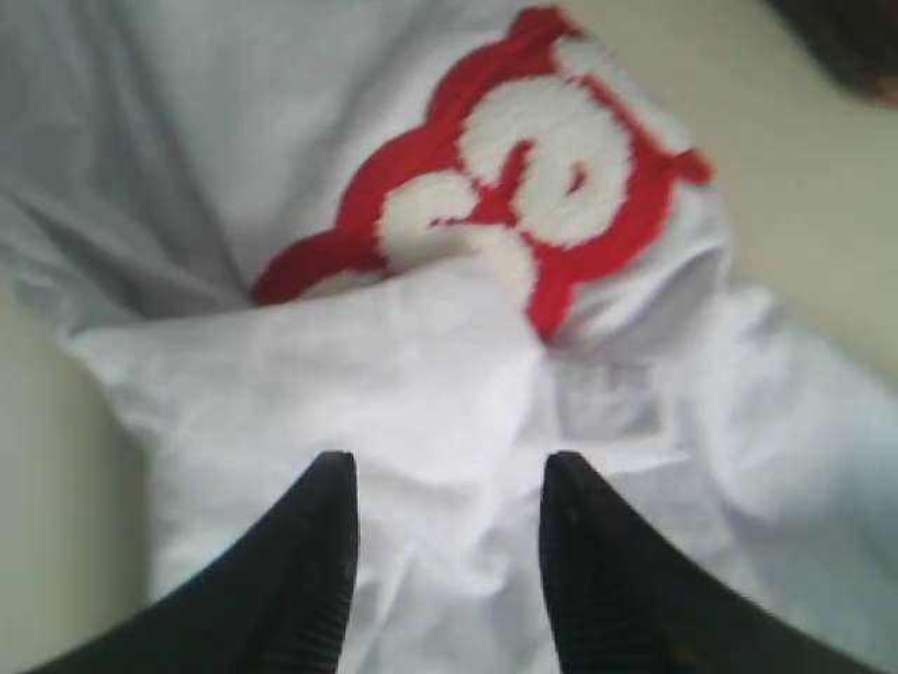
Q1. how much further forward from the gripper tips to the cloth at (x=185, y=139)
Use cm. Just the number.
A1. 9.8

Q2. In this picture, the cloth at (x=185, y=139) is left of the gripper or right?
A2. left

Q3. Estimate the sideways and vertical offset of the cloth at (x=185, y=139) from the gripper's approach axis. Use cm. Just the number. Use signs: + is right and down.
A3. [-7.3, -5.0]

